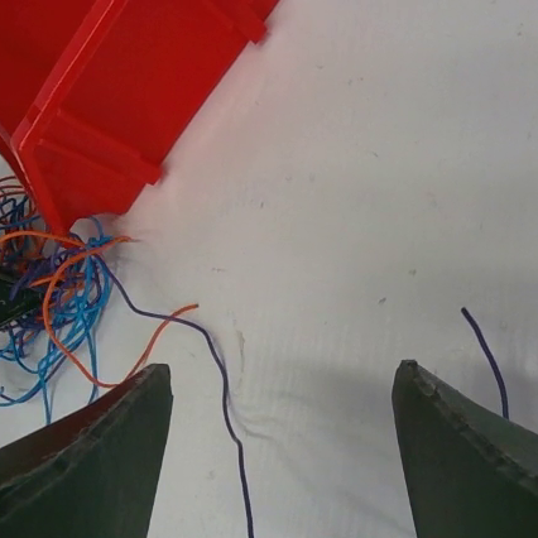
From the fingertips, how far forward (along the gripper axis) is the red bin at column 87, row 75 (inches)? 5.8
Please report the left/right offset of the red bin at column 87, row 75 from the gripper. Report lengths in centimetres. left by 8.4
